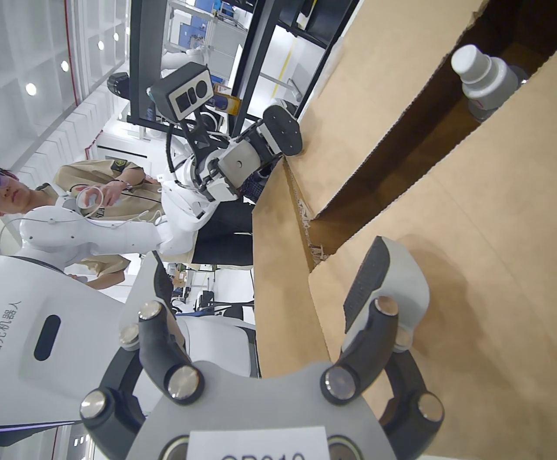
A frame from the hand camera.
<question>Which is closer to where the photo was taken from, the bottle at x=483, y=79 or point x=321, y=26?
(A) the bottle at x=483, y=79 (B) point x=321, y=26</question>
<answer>A</answer>
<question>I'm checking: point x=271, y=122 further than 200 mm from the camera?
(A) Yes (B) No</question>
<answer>A</answer>
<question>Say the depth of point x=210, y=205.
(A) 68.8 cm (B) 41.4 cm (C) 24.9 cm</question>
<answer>B</answer>
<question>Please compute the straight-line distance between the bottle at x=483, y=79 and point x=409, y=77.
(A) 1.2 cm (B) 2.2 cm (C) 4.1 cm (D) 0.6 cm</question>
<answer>C</answer>
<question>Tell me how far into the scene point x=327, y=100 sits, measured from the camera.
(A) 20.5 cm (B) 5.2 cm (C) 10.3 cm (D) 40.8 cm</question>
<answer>A</answer>
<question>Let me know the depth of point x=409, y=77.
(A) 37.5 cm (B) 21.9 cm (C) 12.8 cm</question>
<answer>C</answer>
